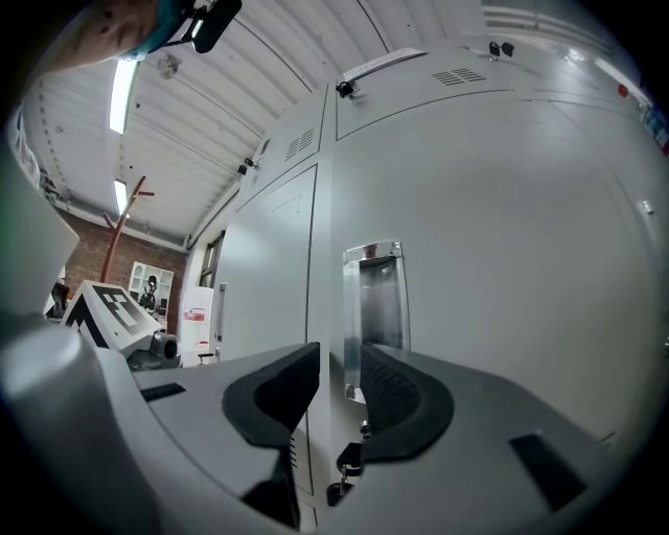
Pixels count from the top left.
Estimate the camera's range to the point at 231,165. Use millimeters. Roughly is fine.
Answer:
1582 mm
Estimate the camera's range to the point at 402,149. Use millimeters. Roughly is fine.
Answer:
127 mm
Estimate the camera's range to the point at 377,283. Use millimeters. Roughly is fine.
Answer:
110 mm
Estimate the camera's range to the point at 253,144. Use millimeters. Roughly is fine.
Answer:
1397 mm
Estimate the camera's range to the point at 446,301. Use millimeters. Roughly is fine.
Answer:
84 mm
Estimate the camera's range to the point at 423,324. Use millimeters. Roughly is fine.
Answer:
88 mm
